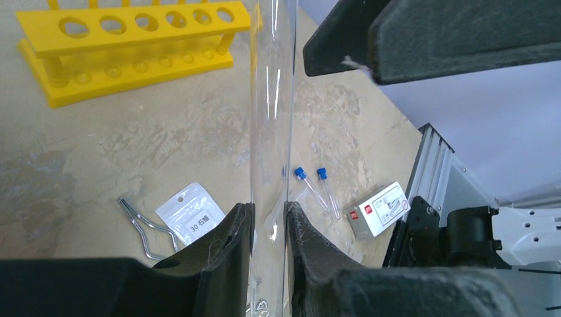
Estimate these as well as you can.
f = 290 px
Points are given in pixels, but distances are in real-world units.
A straight line from the spot at pixel (61, 222) to the spot at pixel (98, 35) would be 18.1 centimetres long.
From the camera's viewpoint, the closer of the spot at pixel (313, 168) and the spot at pixel (98, 35) is the spot at pixel (98, 35).
The estimated distance from the spot at pixel (51, 23) to the spot at pixel (387, 94) is 58.3 centimetres.
Comparing how far the spot at pixel (387, 94) and the spot at pixel (51, 23) are from the camera, the farther is the spot at pixel (387, 94).
Between the spot at pixel (61, 222) and the spot at pixel (391, 111), the one closer to the camera is the spot at pixel (61, 222).
From the lens, the spot at pixel (463, 222) is about 39.8 centimetres away.
